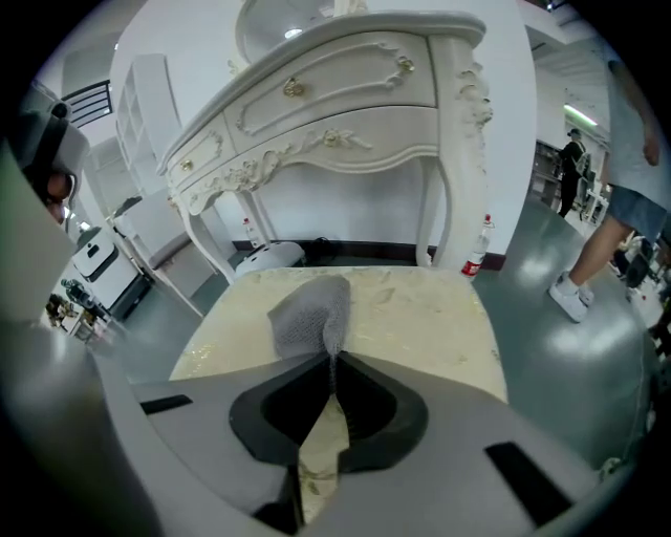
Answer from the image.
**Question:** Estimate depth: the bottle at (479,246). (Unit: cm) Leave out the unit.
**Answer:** 50.0

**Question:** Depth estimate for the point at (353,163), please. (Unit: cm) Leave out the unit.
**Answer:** 21.3

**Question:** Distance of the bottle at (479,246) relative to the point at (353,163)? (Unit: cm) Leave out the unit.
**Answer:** 62.7

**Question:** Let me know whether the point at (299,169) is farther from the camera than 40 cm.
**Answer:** Yes.

